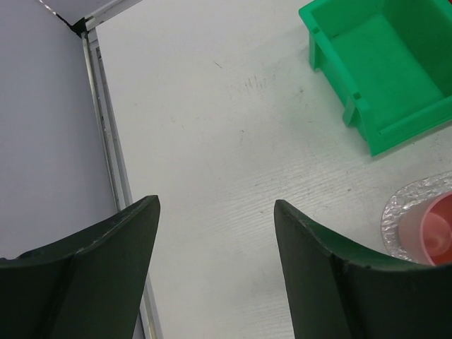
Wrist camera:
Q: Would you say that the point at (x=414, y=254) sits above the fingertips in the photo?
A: No
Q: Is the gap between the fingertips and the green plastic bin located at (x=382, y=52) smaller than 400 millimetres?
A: Yes
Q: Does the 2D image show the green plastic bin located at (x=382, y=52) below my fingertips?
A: No
